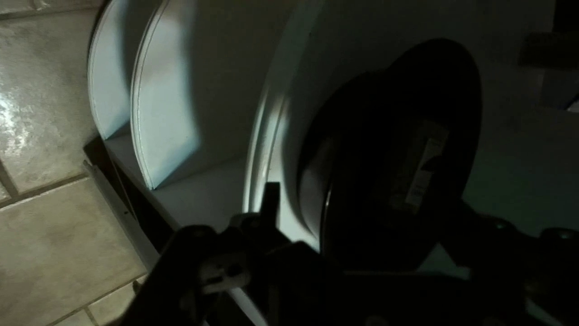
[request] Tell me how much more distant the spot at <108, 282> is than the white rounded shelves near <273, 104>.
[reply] 58.3cm
